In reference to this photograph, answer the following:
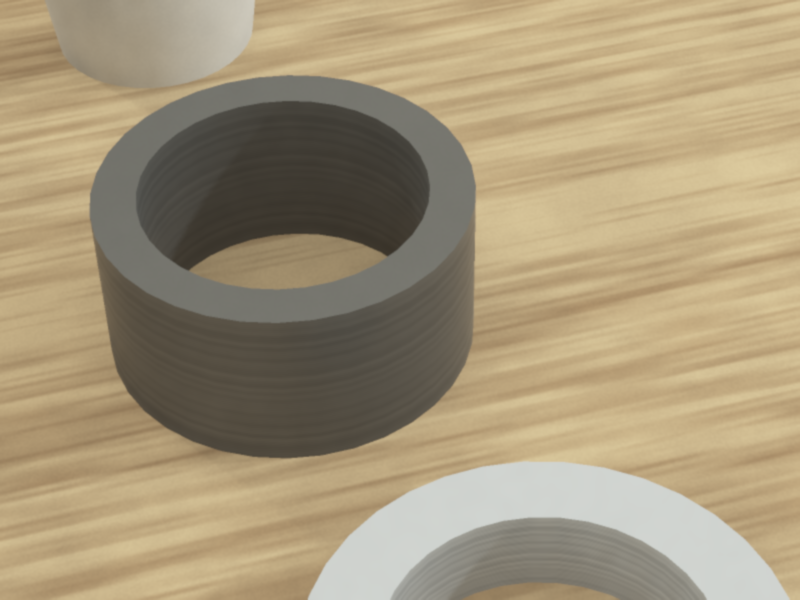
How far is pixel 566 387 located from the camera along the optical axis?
0.502 m

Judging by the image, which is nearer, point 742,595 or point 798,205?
point 742,595

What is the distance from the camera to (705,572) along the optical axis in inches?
16.73

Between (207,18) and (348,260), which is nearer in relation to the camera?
(348,260)

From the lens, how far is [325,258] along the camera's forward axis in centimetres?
54.1

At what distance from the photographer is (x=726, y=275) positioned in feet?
1.748

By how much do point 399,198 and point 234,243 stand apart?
55 millimetres

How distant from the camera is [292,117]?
20.46 inches

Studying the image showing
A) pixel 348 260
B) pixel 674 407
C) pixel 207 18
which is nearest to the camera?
pixel 674 407

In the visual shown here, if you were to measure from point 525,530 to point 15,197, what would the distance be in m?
0.206

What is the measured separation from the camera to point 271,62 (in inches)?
24.04

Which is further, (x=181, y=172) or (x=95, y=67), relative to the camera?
(x=95, y=67)

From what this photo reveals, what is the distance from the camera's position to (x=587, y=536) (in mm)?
440

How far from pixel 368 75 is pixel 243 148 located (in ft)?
0.303

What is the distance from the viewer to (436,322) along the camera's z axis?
478 millimetres

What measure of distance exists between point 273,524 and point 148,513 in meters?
0.032

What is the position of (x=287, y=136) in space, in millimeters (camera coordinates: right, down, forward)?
(-31, -45, 524)

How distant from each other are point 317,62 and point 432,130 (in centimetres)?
11.5

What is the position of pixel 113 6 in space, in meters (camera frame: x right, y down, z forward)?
(-0.087, -0.089, 0.576)

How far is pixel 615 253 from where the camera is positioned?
540 mm

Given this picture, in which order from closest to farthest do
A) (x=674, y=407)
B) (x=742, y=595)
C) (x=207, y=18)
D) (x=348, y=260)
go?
1. (x=742, y=595)
2. (x=674, y=407)
3. (x=348, y=260)
4. (x=207, y=18)

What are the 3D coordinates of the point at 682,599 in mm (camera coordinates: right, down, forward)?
(64, 68, 431)

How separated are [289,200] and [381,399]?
0.085 meters
